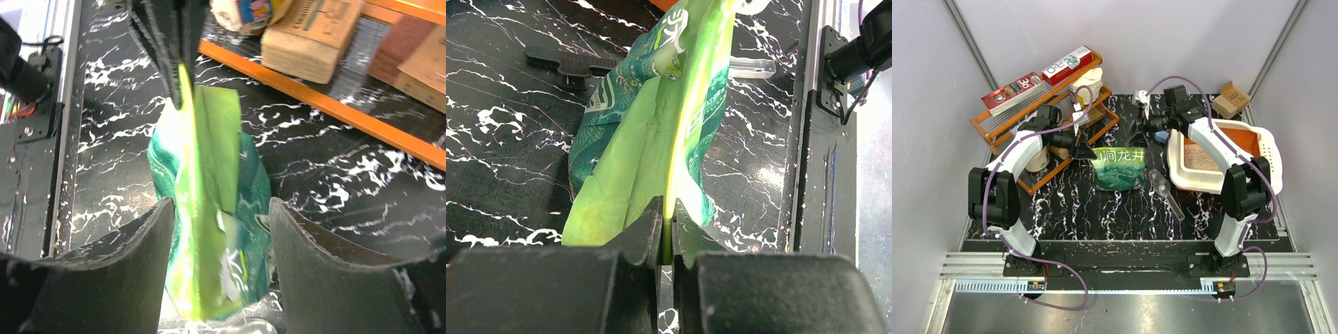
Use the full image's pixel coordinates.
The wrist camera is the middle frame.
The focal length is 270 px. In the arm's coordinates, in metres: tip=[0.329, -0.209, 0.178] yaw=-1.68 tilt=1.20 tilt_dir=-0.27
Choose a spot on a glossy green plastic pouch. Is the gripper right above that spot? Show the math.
Glossy green plastic pouch: pixel (648, 139)
Going straight down, the gripper lands at: (608, 227)
Error right in the picture ~ -0.007 m (measured in the arm's xy plane; from this camera angle, the point appears right of the landing spot)
Error up in the picture ~ 0.044 m
Picture right, in the arm's axes = (cos(yaw), sin(yaw)) = (cos(-1.68), sin(-1.68)) = (-0.109, -0.994)
Picture up, in the arm's axes = (-sin(yaw), cos(yaw)) = (0.994, -0.109)
Move = error right * picture right + error up * picture up = -0.007 * (-0.109, -0.994) + 0.044 * (0.994, -0.109) = (0.044, 0.002) m
New position = tip + move = (0.329, -0.209) + (0.044, 0.002) = (0.373, -0.207) m
Distance to move = sqrt(0.044**2 + 0.002**2) = 0.044 m
Lined up (within 0.02 m)? 0.044 >= 0.02, so no
